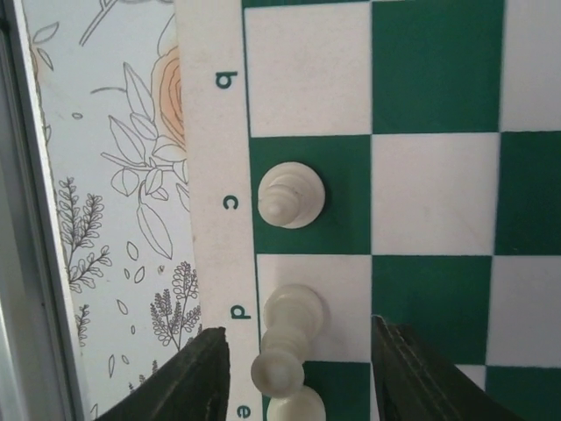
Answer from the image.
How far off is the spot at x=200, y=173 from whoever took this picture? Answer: 4.8 inches
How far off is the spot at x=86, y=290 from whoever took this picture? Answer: 5.4 inches
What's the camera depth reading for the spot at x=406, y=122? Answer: 4.3 inches
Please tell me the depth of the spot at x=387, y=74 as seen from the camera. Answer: 4.2 inches
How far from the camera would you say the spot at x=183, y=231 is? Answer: 5.0 inches
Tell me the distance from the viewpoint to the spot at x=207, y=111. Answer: 4.6 inches
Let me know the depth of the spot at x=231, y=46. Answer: 4.5 inches
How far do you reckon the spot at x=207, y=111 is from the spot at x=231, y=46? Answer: 0.8 inches
